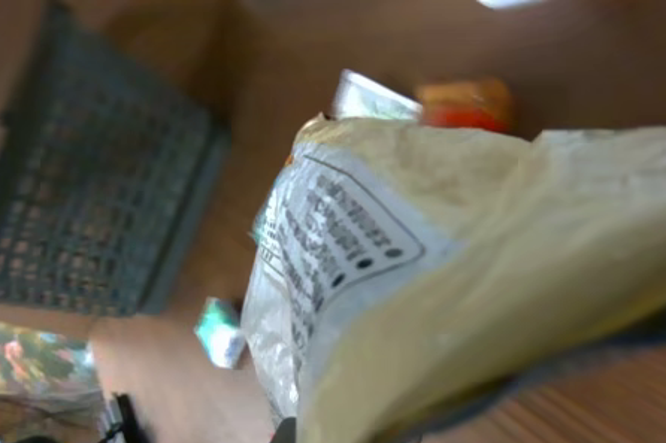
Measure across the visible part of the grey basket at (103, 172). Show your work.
Real span ≈ 35.4 cm
Opposite edges: (42, 308), (141, 69)
Span in pixels = √((141 - 42)² + (308 - 69)²) = 259 px
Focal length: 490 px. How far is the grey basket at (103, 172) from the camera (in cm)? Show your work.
Depth = focal length · real span / span in pixels = 490 · 35.4 / 259 = 67.0 cm
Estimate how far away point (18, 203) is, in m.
0.606
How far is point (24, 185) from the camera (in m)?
0.602
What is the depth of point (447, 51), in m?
0.427
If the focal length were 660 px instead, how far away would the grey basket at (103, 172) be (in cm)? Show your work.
Depth = focal length · real span / span in pixels = 660 · 35.4 / 259 = 90.2 cm
